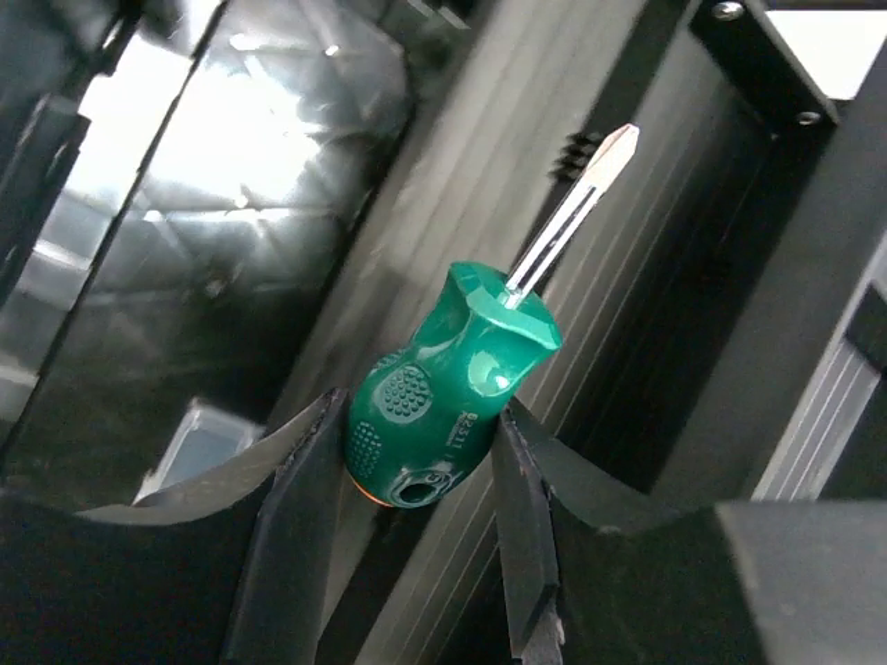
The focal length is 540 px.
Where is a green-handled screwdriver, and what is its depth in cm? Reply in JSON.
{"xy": [426, 408], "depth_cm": 12.3}
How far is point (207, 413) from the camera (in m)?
0.290
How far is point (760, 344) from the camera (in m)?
0.147
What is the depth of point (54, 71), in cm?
23.4
